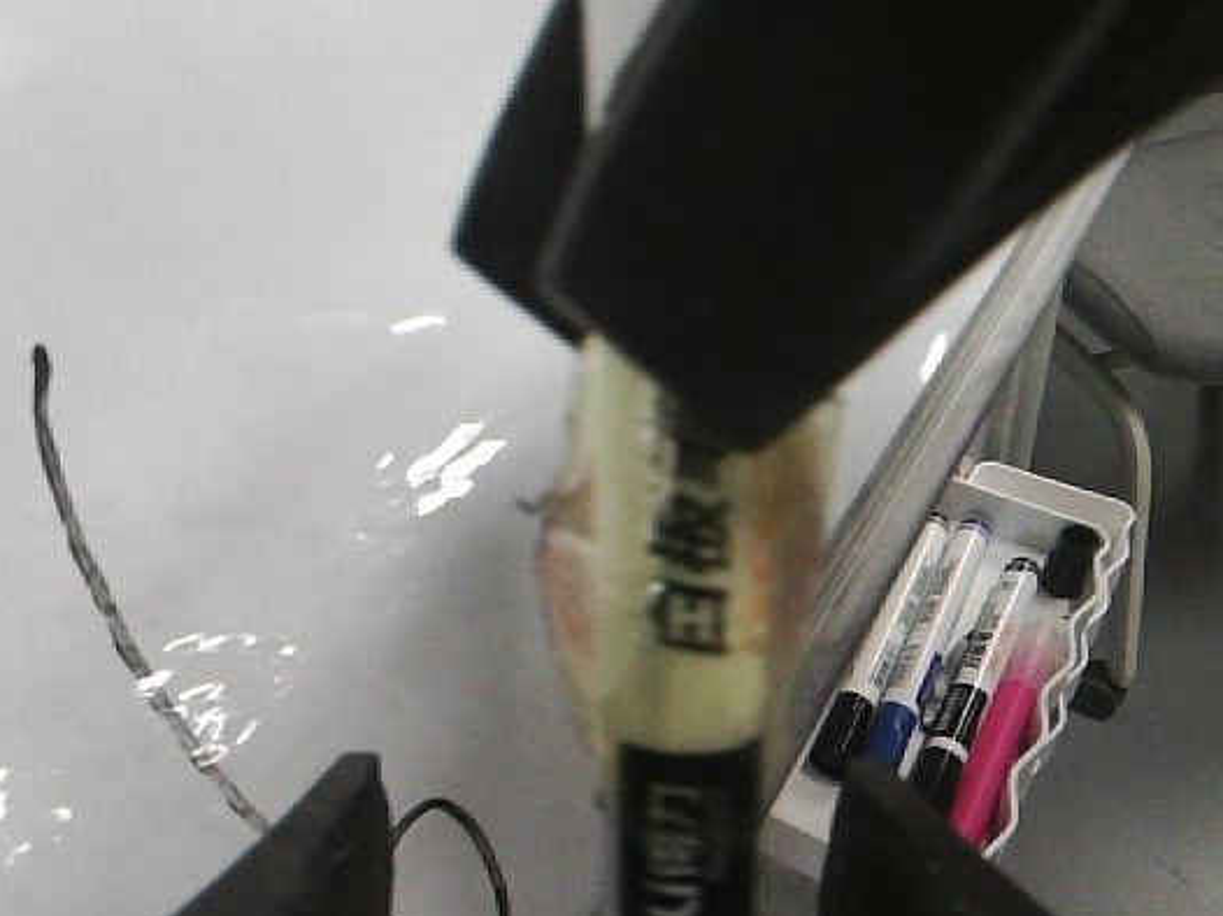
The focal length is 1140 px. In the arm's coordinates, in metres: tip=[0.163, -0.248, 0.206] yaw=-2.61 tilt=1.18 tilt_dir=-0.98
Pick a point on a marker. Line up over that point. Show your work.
Marker: at (687, 768)
Going straight down, the gripper lands at: (606, 837)
Error right in the picture: about 0.010 m
Error up in the picture: about -0.007 m (measured in the arm's xy plane; from this camera angle, the point appears above the landing spot)
Picture right, in the arm's axes = (cos(yaw), sin(yaw)) = (cos(-2.61), sin(-2.61)) = (-0.862, -0.507)
Picture up, in the arm's axes = (-sin(yaw), cos(yaw)) = (0.507, -0.862)
Move = error right * picture right + error up * picture up = 0.010 * (-0.862, -0.507) + (-0.007) * (0.507, -0.862) = (-0.012, 0.001) m
Target = tip + move = (0.163, -0.248) + (-0.012, 0.001) = (0.151, -0.247) m
Distance to move = sqrt((-0.012)^2 + 0.001^2) = 0.012 m
Lined up before the move (within 0.02 m)? 0.012 < 0.02, so yes
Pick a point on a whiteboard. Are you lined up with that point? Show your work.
Whiteboard: at (235, 303)
Going straight down, the gripper lands at: (606, 837)
Error right in the picture: about -0.065 m
Error up in the picture: about 0.109 m
Picture right, in the arm's axes = (cos(yaw), sin(yaw)) = (cos(-2.61), sin(-2.61)) = (-0.862, -0.507)
Picture up, in the arm's axes = (-sin(yaw), cos(yaw)) = (0.507, -0.862)
Move = error right * picture right + error up * picture up = -0.065 * (-0.862, -0.507) + 0.109 * (0.507, -0.862) = (0.111, -0.061) m
Target = tip + move = (0.163, -0.248) + (0.111, -0.061) = (0.274, -0.309) m
Distance to move = sqrt(0.111^2 + (-0.061)^2) = 0.127 m
Lined up (within 0.02 m)? 0.127 >= 0.02, so no
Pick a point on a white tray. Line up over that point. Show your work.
White tray: at (1075, 526)
Going straight down, the gripper lands at: (606, 837)
Error right in the picture: about 0.179 m
Error up in the picture: about 0.308 m
Picture right, in the arm's axes = (cos(yaw), sin(yaw)) = (cos(-2.61), sin(-2.61)) = (-0.862, -0.507)
Picture up, in the arm's axes = (-sin(yaw), cos(yaw)) = (0.507, -0.862)
Move = error right * picture right + error up * picture up = 0.179 * (-0.862, -0.507) + 0.308 * (0.507, -0.862) = (0.002, -0.356) m
Target = tip + move = (0.163, -0.248) + (0.002, -0.356) = (0.165, -0.604) m
Distance to move = sqrt(0.002^2 + (-0.356)^2) = 0.356 m
Lined up before the move (within 0.02 m)? 0.356 >= 0.02, so no
